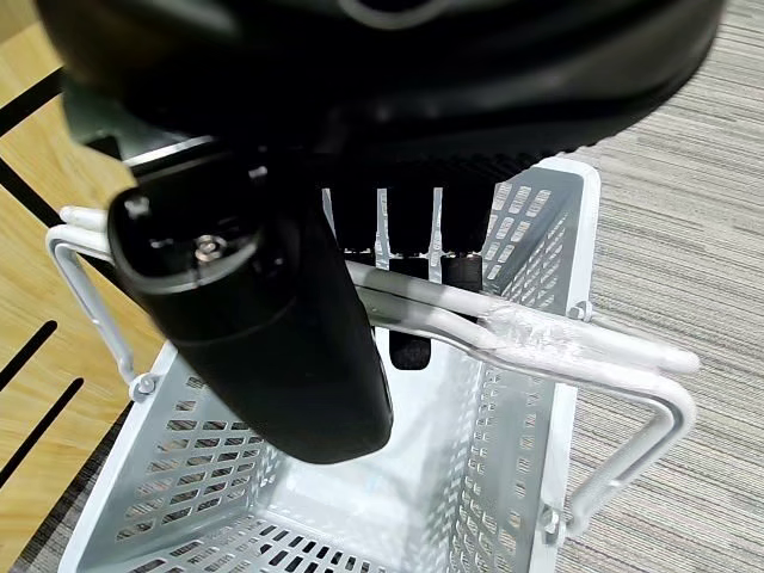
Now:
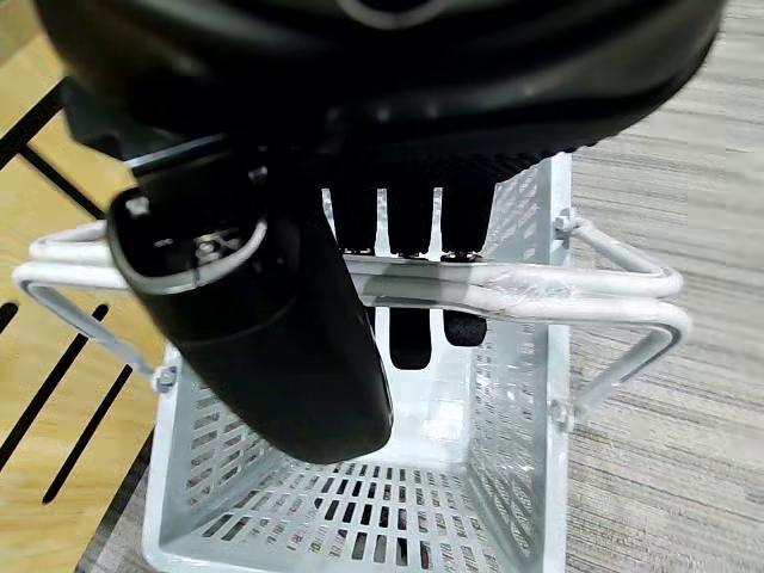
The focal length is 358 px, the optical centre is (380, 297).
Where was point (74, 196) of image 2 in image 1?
[33, 202]
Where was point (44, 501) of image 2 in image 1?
out of view
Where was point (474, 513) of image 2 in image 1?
out of view
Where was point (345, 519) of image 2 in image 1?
out of view
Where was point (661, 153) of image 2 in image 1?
[633, 216]
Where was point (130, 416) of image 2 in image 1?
[66, 440]
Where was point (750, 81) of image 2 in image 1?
[719, 158]
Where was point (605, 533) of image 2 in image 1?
out of view
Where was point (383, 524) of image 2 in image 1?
out of view
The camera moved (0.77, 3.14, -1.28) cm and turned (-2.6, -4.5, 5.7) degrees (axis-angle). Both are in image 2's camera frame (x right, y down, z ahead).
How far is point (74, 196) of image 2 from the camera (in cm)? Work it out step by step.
Match in image 1: (33, 202)
Lens distortion: small
Without the rotation = (33, 202) rotated by (2.6, 4.5, -5.7) degrees = (73, 223)
Shift in y = 223 - 196 = 27 px
Pixels from centre = 223 - 297 = -74 px
Depth = (focal length · move down - pixels from centre · move ahead) / shift = (358 · 3.14 - (-74) · (-1.28)) / 27 = (1124.12 - 94.72) / 27 = 1029.4 / 27 = 38.1 cm
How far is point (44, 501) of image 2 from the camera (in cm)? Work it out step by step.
Match in image 1: out of view, so can't triangulate
Depth ≈ 41.9 cm
